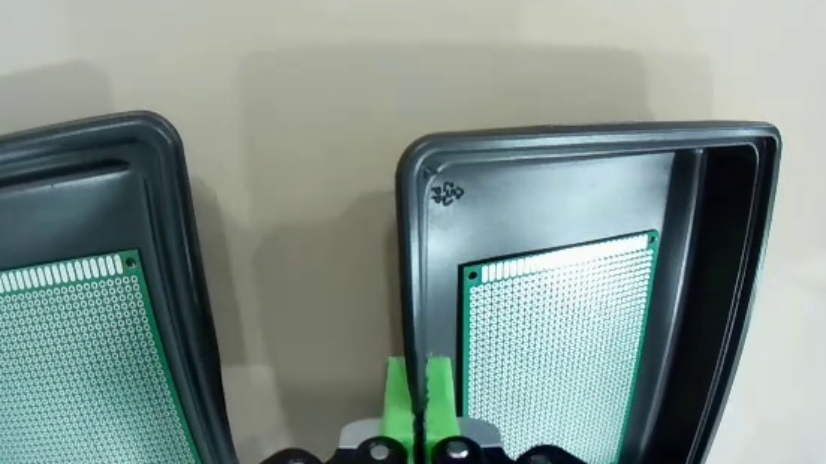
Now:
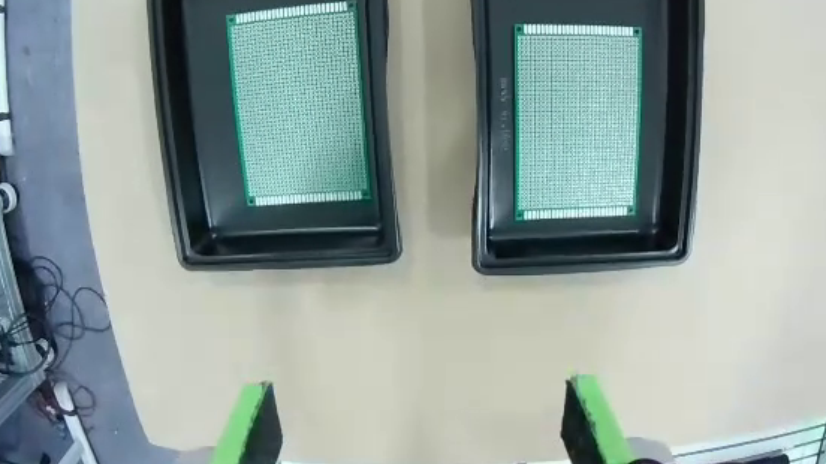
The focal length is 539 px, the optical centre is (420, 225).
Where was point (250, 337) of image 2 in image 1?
out of view
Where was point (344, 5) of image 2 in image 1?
[117, 262]
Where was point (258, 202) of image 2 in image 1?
out of view
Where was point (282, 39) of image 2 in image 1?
[19, 332]
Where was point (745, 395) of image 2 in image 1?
out of view
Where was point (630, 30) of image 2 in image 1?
[644, 240]
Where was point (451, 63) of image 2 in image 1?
[344, 348]
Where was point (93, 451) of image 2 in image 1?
out of view
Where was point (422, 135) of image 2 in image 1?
hidden
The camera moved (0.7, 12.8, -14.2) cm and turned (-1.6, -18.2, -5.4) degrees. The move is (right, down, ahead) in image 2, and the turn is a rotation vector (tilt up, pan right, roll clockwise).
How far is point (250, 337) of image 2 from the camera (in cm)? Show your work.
Match in image 1: out of view, so can't triangulate
Estimated depth ≈ 36.5 cm
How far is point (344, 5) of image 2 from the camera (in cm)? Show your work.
Match in image 1: (117, 262)
Lens distortion: too large to triangulate
Estimated depth ≈ 29.2 cm
